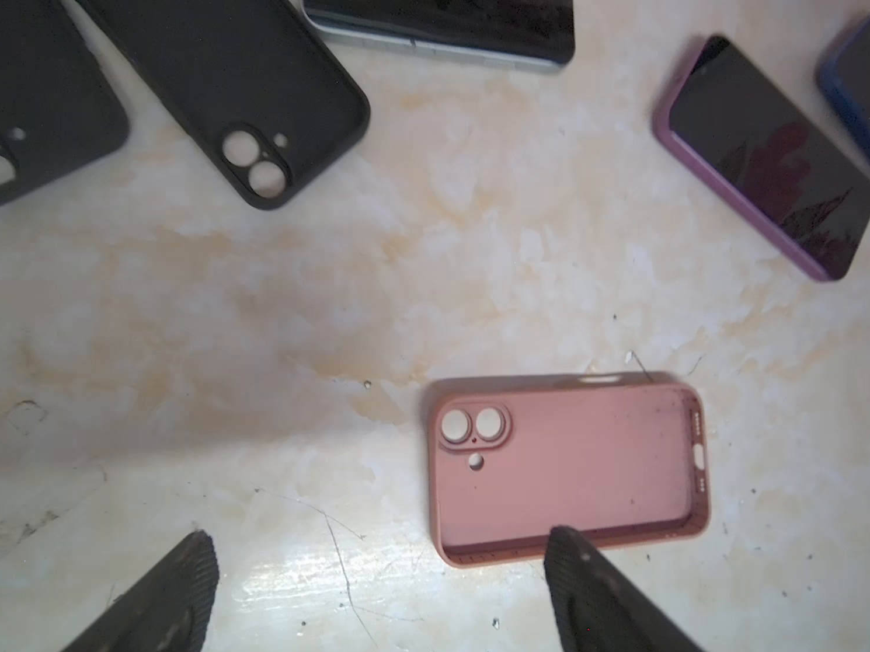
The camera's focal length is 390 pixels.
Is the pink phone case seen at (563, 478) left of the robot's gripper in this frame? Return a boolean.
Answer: False
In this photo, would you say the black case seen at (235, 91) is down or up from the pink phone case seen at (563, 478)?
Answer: Up.
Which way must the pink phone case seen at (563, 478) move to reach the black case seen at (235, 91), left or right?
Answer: Left.
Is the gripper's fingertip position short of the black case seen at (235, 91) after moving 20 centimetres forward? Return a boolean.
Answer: False
